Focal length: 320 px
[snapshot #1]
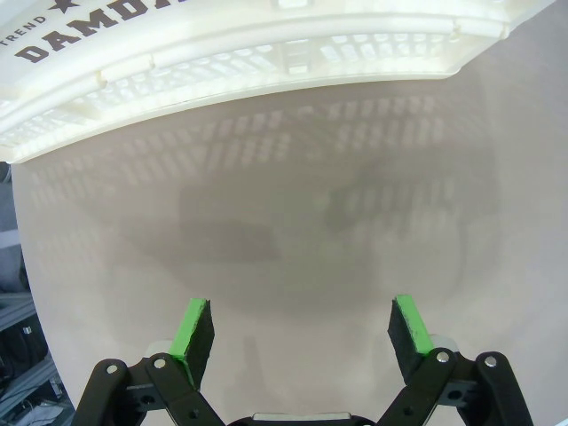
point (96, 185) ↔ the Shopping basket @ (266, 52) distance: 16.3 cm.
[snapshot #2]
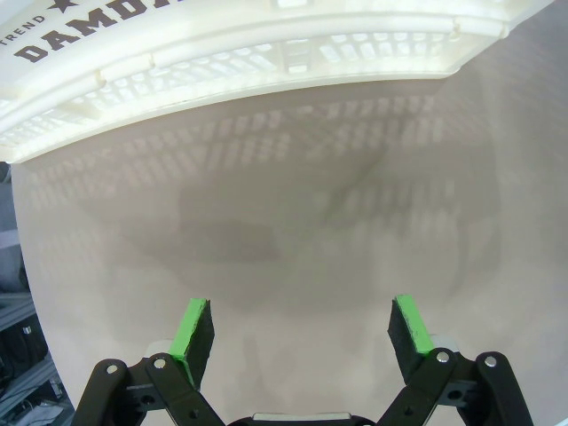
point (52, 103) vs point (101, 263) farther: Point (101, 263).
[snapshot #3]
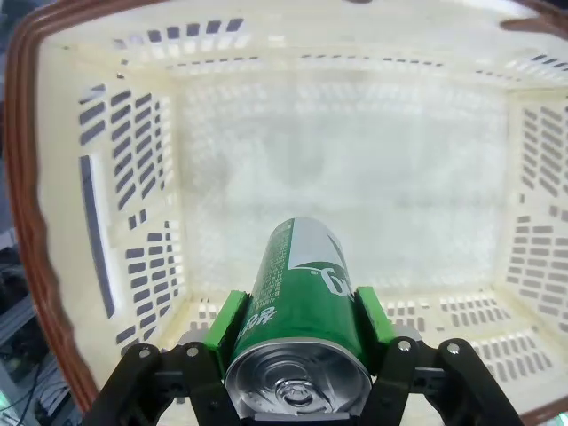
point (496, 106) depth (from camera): 27.5 cm.
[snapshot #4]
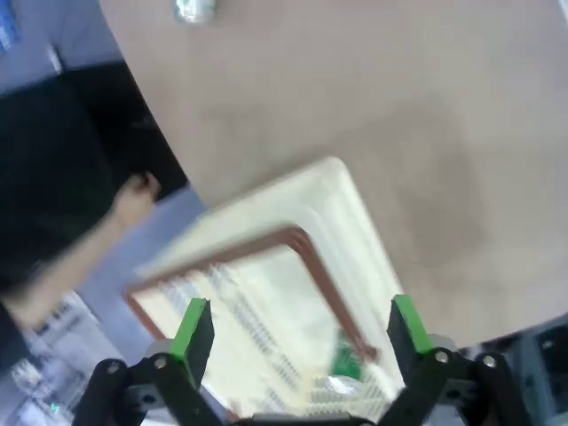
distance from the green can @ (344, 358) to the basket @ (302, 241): 26.2 cm.
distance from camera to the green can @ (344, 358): 40.9 cm.
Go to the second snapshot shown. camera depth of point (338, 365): 21.9 cm.
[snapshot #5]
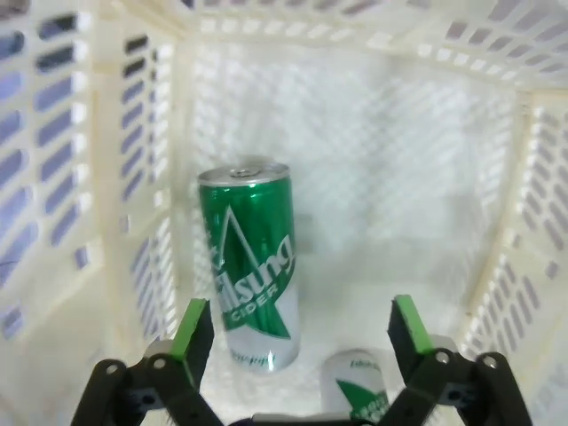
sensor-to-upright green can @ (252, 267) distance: 16.7 cm.
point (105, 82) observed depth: 10.5 cm.
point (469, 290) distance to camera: 22.1 cm.
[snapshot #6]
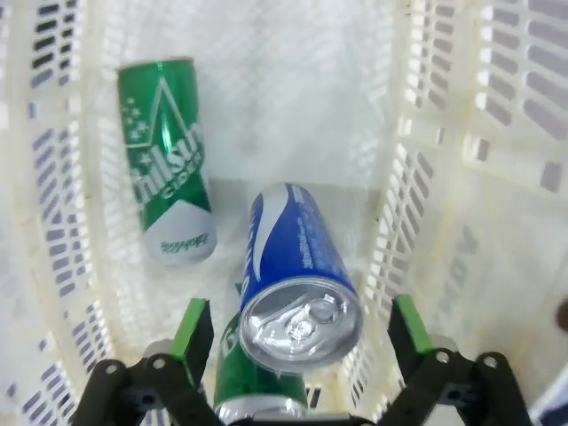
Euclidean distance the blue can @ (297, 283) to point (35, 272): 16.4 cm.
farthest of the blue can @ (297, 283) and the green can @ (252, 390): The green can.
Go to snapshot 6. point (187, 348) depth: 10.2 cm.
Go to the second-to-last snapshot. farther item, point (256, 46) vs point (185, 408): Point (256, 46).
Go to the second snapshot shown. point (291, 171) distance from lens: 20.7 cm.
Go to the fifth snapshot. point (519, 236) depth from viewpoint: 17.5 cm.
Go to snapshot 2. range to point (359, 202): 20.6 cm.
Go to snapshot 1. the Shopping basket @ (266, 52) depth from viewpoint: 14.6 cm.
